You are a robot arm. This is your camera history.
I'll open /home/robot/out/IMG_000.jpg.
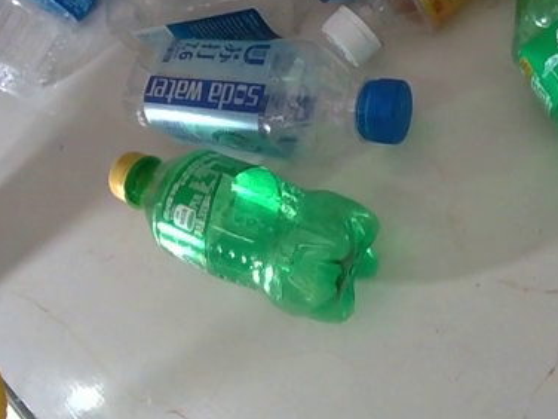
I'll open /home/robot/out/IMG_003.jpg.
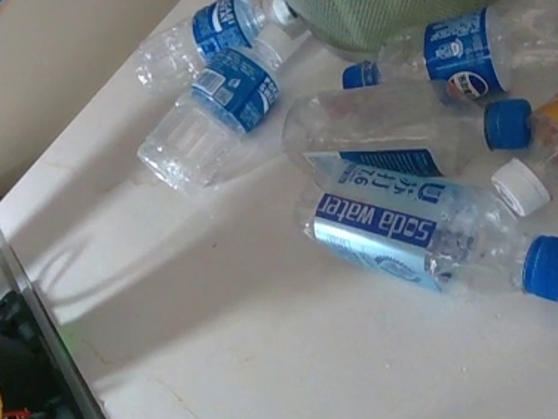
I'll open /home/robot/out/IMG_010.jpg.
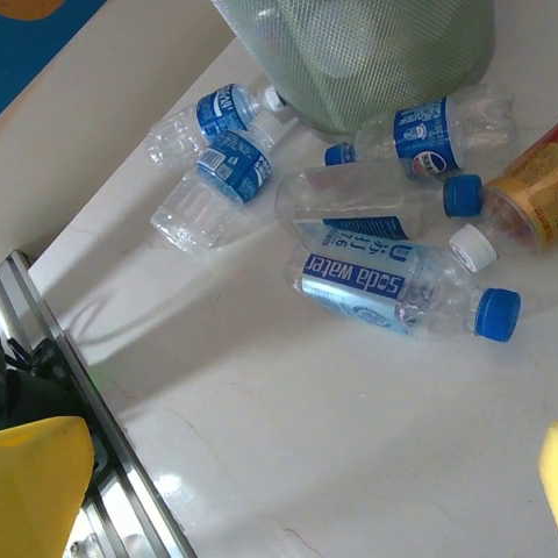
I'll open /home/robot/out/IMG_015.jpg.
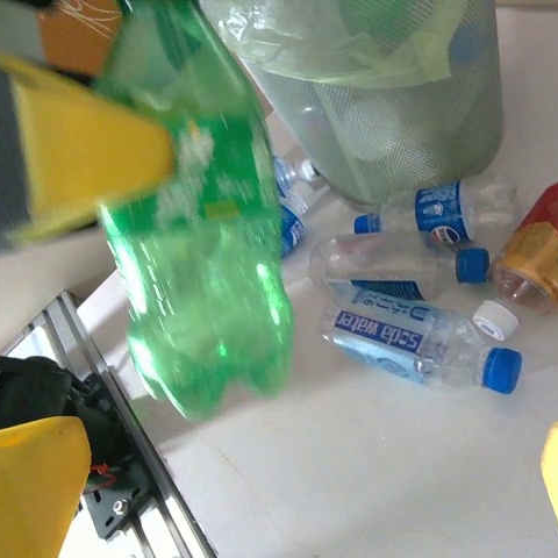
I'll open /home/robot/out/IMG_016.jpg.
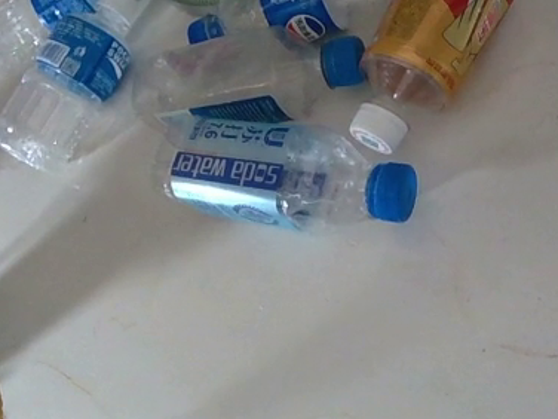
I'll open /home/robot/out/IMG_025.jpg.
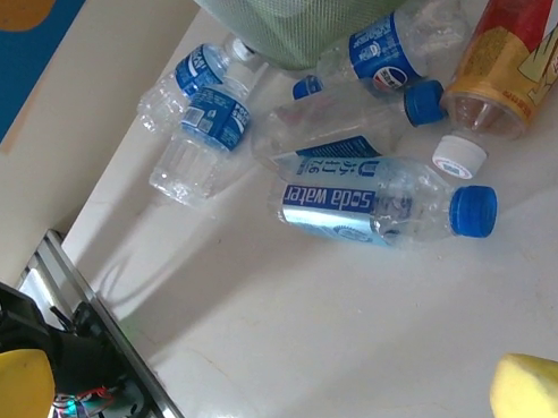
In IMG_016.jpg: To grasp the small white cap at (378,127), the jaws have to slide right.
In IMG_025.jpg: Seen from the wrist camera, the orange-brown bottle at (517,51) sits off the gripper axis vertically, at 40 millimetres up.
